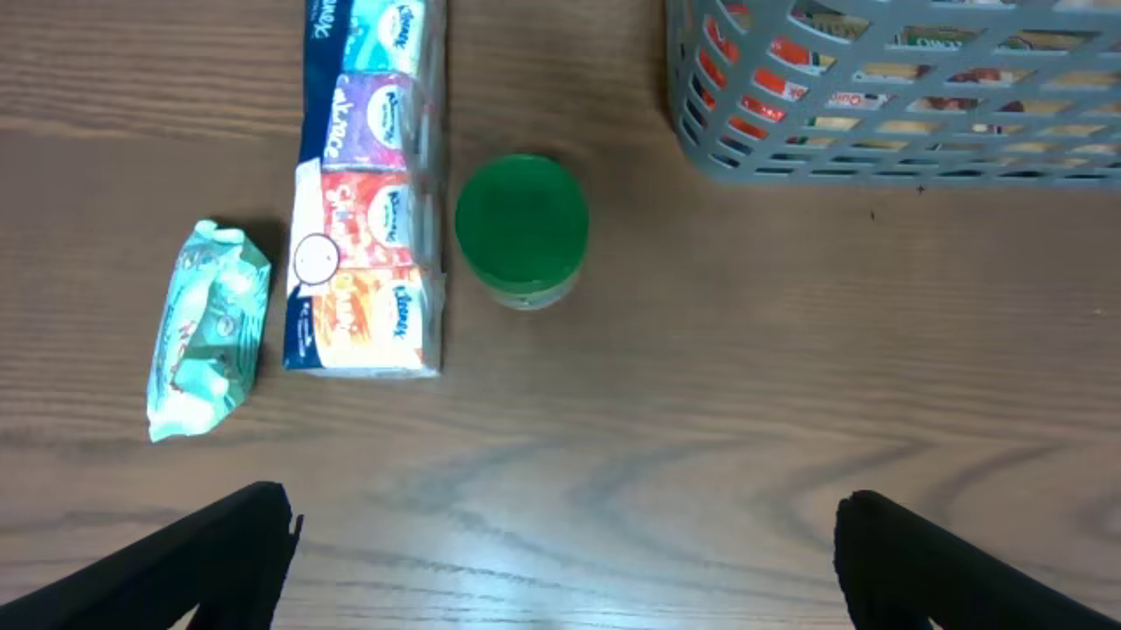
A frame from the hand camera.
the small pale green packet actual length: 119 mm
the small pale green packet z distance from camera: 308 mm
est. distance the small pale green packet at (207, 329) to the round green-lidded jar at (522, 228): 184 mm
